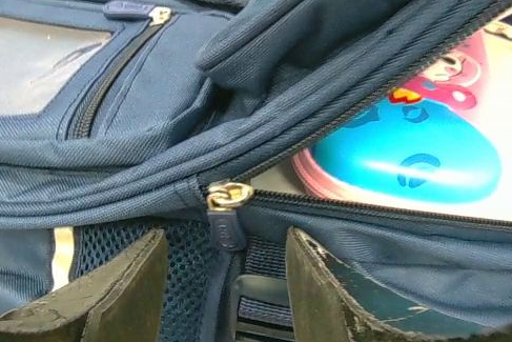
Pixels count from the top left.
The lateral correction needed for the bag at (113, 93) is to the left.
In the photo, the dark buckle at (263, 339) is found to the right of the gripper.
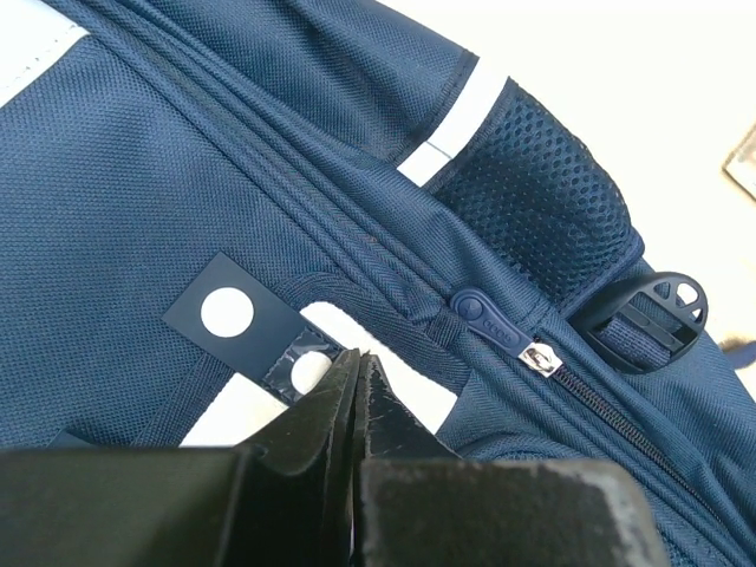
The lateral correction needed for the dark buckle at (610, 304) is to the right.
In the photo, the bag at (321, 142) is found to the left of the gripper.
